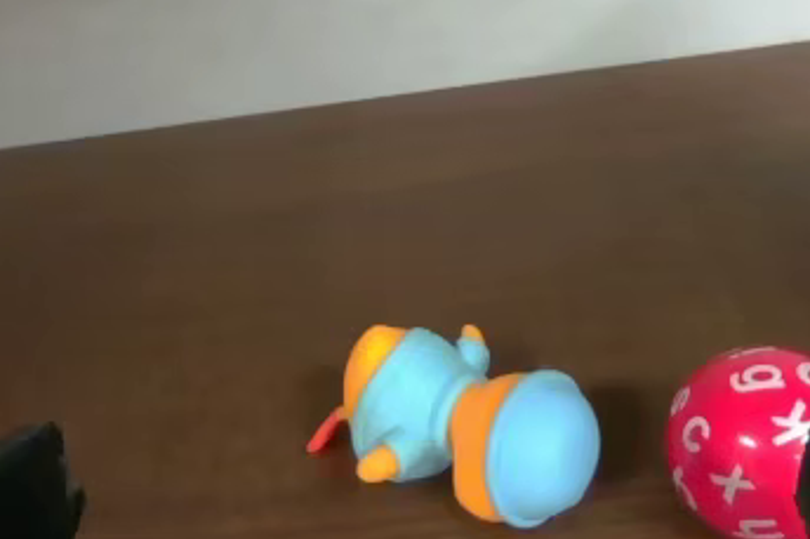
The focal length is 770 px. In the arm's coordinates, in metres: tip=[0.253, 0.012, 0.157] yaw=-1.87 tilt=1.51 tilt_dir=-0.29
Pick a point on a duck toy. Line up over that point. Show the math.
Duck toy: at (469, 434)
Where the gripper would land: below the image
Gap right in the image ≈ -0.011 m
Gap up in the image ≈ 0.122 m
Image right, in the arm's axes = (cos(yaw), sin(yaw)) = (cos(-1.87), sin(-1.87)) = (-0.295, -0.956)
Image up, in the arm's axes = (-sin(yaw), cos(yaw)) = (0.956, -0.295)
Move = gap right × image right + gap up × image up = -0.011 × (-0.295, -0.956) + 0.122 × (0.956, -0.295) = (0.120, -0.025) m
New position = tip + move = (0.253, 0.012) + (0.120, -0.025) = (0.373, -0.013) m
Distance to move = √(0.120² + (-0.025)²) = 0.123 m
Already lined up (within 0.02 m)? 0.123 ≥ 0.02, so no
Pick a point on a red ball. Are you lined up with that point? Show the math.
Red ball: at (768, 446)
Where the gripper would land: below the image
Gap right in the image ≈ 0.081 m
Gap up in the image ≈ 0.094 m
Image right, in the arm's axes = (cos(yaw), sin(yaw)) = (cos(-1.87), sin(-1.87)) = (-0.295, -0.956)
Image up, in the arm's axes = (-sin(yaw), cos(yaw)) = (0.956, -0.295)
Move = gap right × image right + gap up × image up = 0.081 × (-0.295, -0.956) + 0.094 × (0.956, -0.295) = (0.066, -0.105) m
New position = tip + move = (0.253, 0.012) + (0.066, -0.105) = (0.319, -0.093) m
Distance to move = √(0.066² + (-0.105)²) = 0.124 m
Lined up (within 0.02 m)? 0.124 ≥ 0.02, so no
